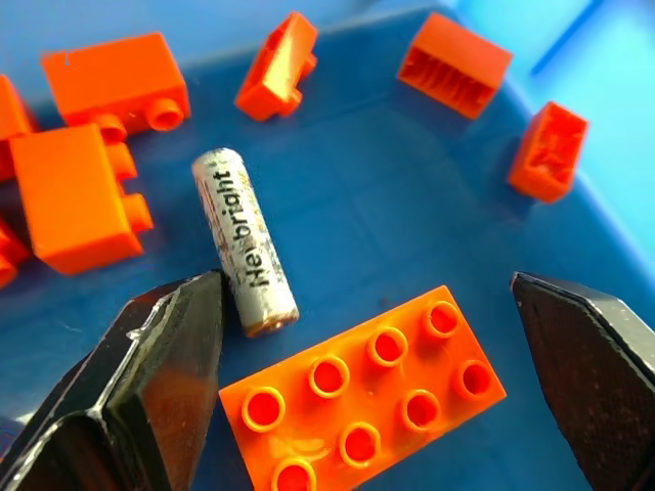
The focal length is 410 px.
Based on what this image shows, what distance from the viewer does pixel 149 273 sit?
10.8cm

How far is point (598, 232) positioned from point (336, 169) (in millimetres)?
94

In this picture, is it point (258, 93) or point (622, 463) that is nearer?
point (622, 463)

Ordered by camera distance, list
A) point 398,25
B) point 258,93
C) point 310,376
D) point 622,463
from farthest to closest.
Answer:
point 398,25
point 258,93
point 310,376
point 622,463

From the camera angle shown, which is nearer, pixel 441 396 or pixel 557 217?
pixel 441 396

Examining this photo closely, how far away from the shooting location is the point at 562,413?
0.079m

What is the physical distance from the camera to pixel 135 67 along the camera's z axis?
10.8 cm

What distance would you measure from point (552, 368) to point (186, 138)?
11.5 cm

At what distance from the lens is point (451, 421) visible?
0.093 meters

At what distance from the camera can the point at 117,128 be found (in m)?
0.109

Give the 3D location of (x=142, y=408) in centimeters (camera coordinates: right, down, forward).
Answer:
(-2.5, 2.2, 5.5)

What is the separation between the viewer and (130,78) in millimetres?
107

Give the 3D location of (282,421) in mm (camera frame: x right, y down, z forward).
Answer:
(-9, 38, 87)

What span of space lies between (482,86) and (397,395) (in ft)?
0.355

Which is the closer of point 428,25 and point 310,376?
point 310,376

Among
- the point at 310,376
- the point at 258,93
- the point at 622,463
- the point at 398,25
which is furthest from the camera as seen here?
the point at 398,25

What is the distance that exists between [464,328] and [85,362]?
8.3 centimetres

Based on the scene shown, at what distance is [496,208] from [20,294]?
142 millimetres

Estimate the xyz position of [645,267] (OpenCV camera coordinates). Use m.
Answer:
(0.111, 0.007, 0.137)

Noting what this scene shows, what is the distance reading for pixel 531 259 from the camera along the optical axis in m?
0.131

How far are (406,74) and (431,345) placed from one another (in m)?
0.101

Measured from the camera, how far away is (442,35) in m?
0.139

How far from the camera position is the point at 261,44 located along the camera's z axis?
13.9 cm
